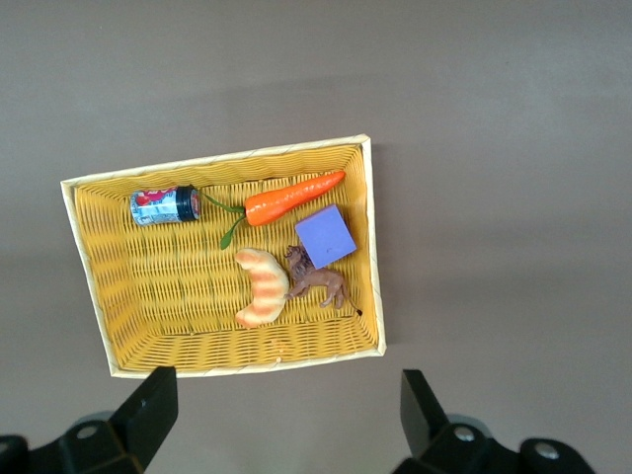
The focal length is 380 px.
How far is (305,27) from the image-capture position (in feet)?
1.63

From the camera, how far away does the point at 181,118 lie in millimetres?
521

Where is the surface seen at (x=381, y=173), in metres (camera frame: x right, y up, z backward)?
(0.088, 0.091, -0.531)

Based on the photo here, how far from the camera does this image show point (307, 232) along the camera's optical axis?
489 millimetres

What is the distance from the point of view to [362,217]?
494 mm

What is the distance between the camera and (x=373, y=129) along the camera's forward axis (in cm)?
52.0

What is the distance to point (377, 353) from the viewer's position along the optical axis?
512mm

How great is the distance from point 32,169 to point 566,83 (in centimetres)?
74.6

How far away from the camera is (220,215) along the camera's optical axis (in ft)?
1.78

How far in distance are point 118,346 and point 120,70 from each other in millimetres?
381

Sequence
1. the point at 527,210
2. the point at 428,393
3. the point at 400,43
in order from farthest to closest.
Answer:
the point at 527,210 → the point at 400,43 → the point at 428,393

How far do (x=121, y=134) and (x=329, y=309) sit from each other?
382 millimetres

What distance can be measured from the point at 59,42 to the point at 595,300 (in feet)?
2.74

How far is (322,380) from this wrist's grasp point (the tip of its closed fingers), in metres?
0.46

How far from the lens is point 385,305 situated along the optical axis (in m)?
0.57

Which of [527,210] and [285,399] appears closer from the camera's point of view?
[527,210]

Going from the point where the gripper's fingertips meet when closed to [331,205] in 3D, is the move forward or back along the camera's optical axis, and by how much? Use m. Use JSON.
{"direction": "forward", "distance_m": 0.331}

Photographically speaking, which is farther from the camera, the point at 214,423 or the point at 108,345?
the point at 214,423

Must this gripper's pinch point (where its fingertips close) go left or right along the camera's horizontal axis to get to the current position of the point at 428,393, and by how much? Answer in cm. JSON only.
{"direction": "right", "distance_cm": 4.7}

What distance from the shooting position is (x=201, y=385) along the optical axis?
1.971 ft

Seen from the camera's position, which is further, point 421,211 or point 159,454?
point 159,454

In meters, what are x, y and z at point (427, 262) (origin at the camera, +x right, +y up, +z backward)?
(0.158, -0.034, -0.555)

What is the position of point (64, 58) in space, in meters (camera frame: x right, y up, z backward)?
(-0.341, 0.241, -0.508)

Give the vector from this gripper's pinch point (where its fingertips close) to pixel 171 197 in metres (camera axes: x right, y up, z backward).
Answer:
(-0.179, 0.113, -0.327)

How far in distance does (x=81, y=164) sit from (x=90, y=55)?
0.15m

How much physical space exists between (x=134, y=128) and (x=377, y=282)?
39.2cm

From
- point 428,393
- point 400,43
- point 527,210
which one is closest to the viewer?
point 428,393
